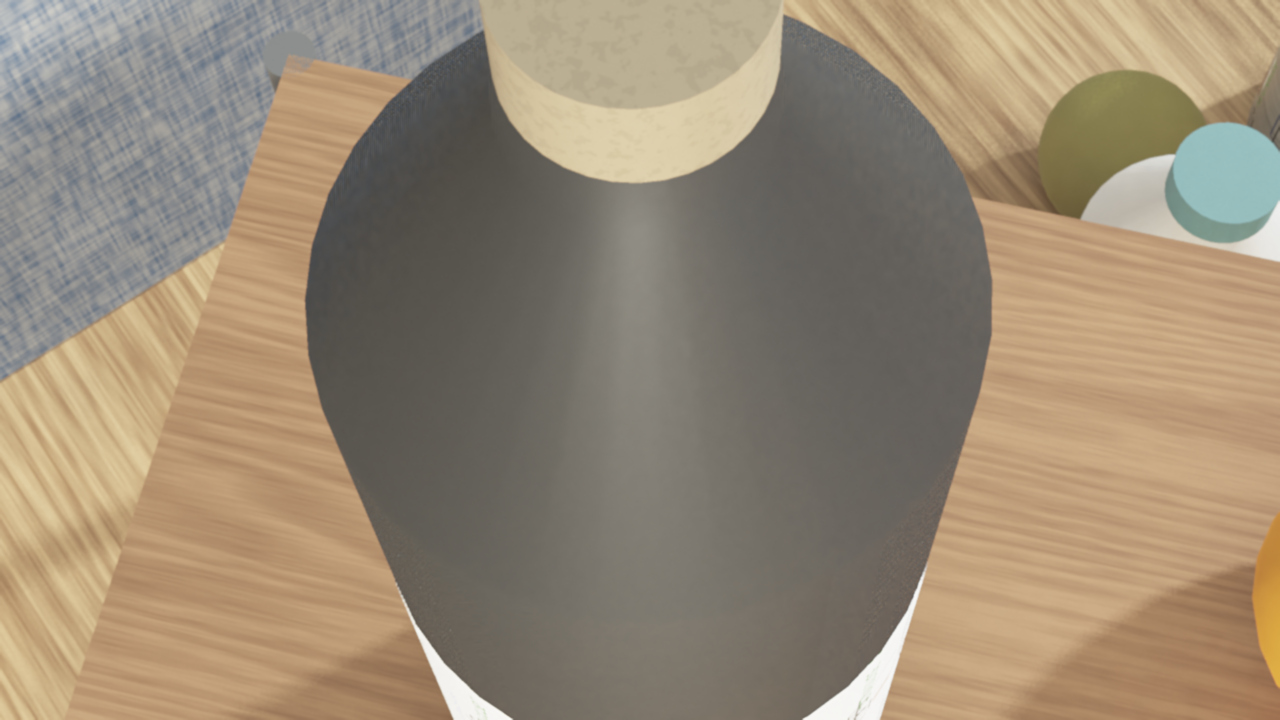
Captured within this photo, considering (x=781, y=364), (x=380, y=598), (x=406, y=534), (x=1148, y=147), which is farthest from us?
(x=1148, y=147)

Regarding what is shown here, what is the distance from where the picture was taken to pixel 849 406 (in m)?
0.28

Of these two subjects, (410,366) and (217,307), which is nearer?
(410,366)

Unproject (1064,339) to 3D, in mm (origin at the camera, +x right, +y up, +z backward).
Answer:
(98, 5, -549)

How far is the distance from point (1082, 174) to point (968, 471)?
27.3cm

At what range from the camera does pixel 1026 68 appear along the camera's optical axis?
0.85 m

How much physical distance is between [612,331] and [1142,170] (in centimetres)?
45.3

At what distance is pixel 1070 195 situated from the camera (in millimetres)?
794

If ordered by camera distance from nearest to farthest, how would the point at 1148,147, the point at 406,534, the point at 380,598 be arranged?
the point at 406,534, the point at 380,598, the point at 1148,147

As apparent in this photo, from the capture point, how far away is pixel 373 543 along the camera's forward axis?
535mm

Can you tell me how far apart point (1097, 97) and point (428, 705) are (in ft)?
1.22

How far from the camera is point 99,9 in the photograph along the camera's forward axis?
913mm

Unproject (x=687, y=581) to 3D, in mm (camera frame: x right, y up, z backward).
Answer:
(6, -26, -283)

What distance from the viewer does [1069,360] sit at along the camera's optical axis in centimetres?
54.7

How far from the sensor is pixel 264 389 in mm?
549

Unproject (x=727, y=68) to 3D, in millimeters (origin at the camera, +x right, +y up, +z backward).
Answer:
(8, 28, -226)

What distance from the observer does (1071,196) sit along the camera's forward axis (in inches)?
31.25

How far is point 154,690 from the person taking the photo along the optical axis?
20.61 inches

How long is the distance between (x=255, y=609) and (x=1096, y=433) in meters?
0.19

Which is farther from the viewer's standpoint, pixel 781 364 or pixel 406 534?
pixel 406 534

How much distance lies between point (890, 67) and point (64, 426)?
0.32 meters

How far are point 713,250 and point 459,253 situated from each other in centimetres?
3.0

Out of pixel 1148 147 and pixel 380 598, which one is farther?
pixel 1148 147
